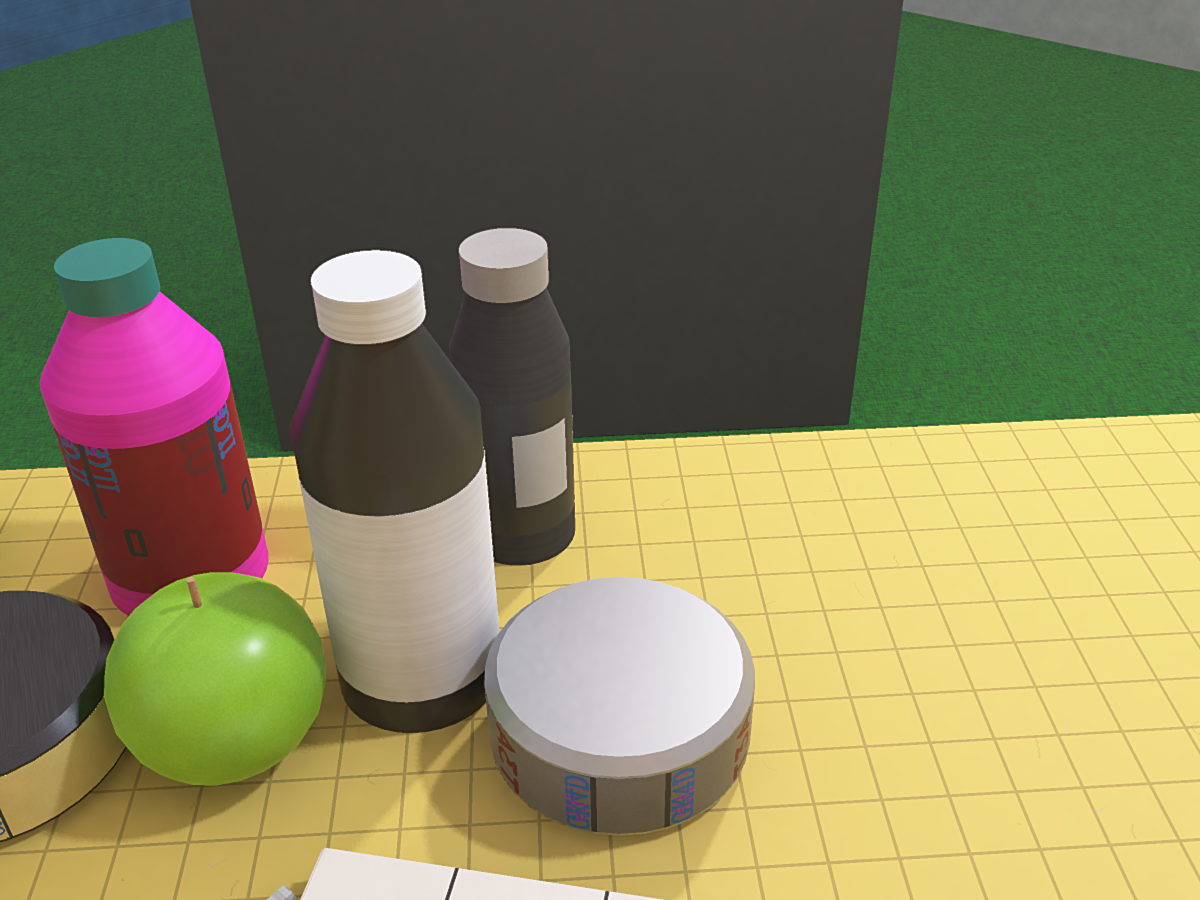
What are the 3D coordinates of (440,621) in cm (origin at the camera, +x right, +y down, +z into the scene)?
(-5.0, 5.3, 38.2)

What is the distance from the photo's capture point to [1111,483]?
512 mm

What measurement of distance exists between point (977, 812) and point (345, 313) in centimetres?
24.2

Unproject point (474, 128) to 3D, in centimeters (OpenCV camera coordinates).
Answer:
(-16.2, -41.5, 158.9)

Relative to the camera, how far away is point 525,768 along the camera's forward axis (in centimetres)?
36.8

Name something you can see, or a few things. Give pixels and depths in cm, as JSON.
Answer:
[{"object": "can", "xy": [619, 705], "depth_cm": 37.0}]

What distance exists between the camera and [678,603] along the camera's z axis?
1.331 ft

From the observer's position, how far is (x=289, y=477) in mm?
522

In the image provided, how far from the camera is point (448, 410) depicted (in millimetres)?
352

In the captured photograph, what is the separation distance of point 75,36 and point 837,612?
355.3 centimetres

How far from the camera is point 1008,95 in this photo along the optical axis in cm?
305.1

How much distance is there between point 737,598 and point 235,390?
5.539 feet

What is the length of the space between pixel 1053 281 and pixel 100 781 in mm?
2172

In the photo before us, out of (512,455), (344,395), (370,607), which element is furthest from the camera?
(512,455)

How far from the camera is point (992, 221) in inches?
97.63

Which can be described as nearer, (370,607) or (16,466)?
(370,607)

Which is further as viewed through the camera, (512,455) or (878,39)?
(878,39)

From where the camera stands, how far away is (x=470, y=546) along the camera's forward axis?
377 mm
